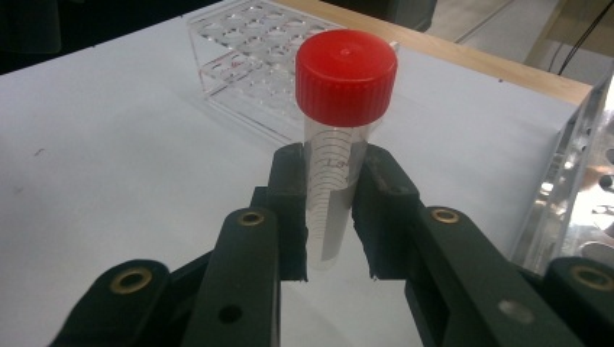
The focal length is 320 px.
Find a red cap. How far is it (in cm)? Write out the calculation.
Position in the image: (346, 60)
Endpoints: (296, 78), (393, 78)
Span in the image = 393 - 296 = 97 px
Real span: about 1.8 cm
Depth = focal length * real span / span in the image = 320 * 1.8 / 97 = 5.9 cm
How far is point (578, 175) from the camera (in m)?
0.149
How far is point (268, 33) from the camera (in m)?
0.252
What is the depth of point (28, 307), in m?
0.172
